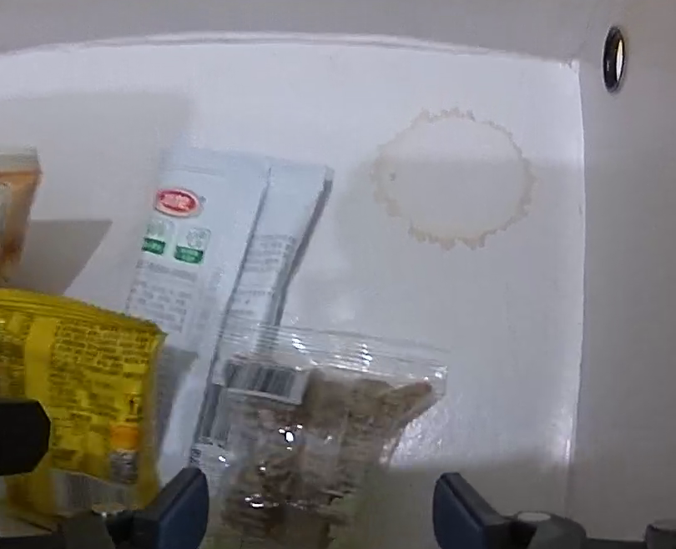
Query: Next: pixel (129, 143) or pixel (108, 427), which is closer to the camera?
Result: pixel (108, 427)
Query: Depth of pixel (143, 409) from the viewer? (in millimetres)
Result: 180
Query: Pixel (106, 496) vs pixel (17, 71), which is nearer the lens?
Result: pixel (106, 496)
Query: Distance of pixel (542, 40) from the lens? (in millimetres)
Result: 227
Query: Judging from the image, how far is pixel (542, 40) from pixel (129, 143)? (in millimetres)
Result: 171
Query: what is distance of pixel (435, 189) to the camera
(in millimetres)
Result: 227
